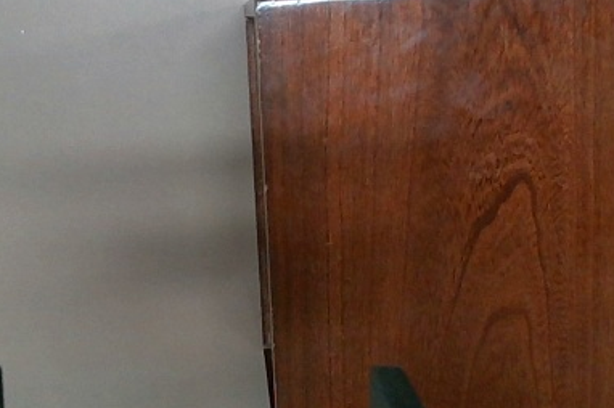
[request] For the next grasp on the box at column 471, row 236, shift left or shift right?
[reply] right
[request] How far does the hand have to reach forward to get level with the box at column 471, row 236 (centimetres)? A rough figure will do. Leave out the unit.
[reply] 22
